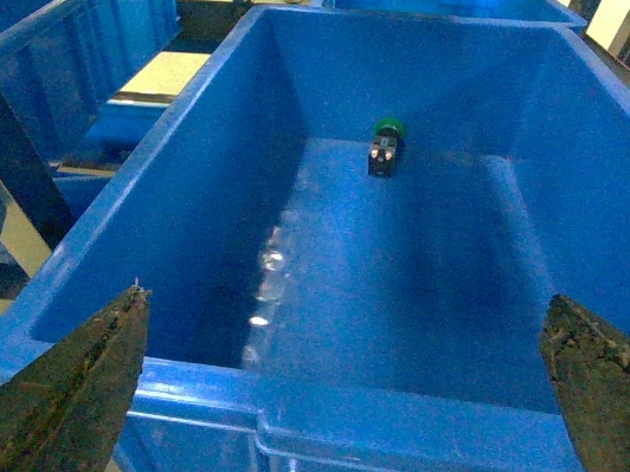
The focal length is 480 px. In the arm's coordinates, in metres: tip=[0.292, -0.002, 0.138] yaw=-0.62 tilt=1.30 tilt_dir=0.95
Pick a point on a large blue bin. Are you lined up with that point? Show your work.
Large blue bin: pixel (410, 425)
Spot straight below the gripper: (328, 435)
Gap right in the picture: about 0.028 m
Gap up in the picture: about 0.004 m
Picture right, in the arm's axes = (cos(yaw), sin(yaw)) = (cos(-0.62), sin(-0.62)) = (0.814, -0.581)
Picture up, in the arm's axes = (-sin(yaw), cos(yaw)) = (0.581, 0.814)
Move = gap right * picture right + gap up * picture up = 0.028 * (0.814, -0.581) + 0.004 * (0.581, 0.814) = (0.025, -0.013) m
New position = tip + move = (0.292, -0.002) + (0.025, -0.013) = (0.317, -0.015) m
Distance to move = sqrt(0.025^2 + (-0.013)^2) = 0.028 m
Lined up (within 0.02 m)? 0.028 >= 0.02, so no
